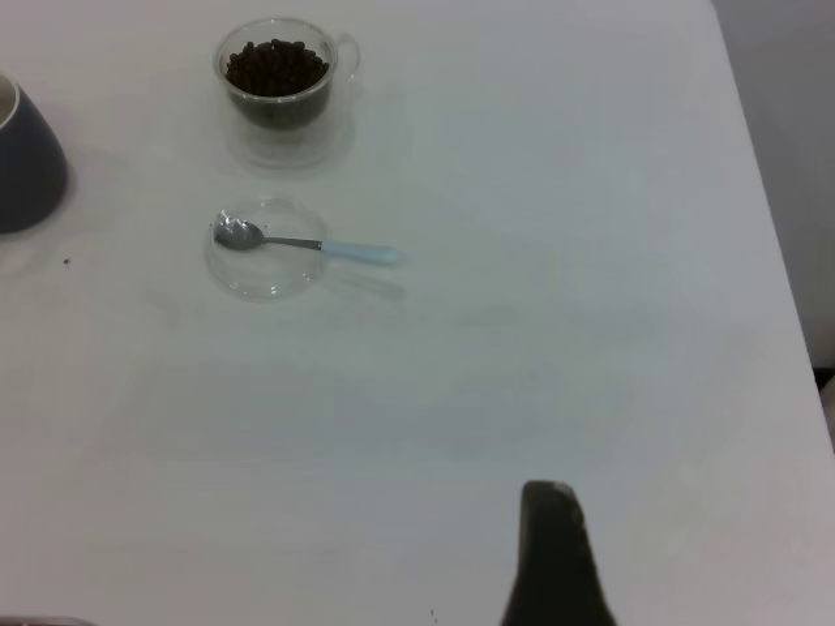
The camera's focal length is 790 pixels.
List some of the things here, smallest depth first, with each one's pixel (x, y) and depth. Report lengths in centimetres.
1. dark gray cup: [33, 162], 53.7 cm
2. clear glass saucer: [269, 271], 55.5 cm
3. spoon with blue handle: [235, 234], 56.8 cm
4. clear glass cup: [295, 129], 58.5 cm
5. clear glass saucer: [251, 144], 61.7 cm

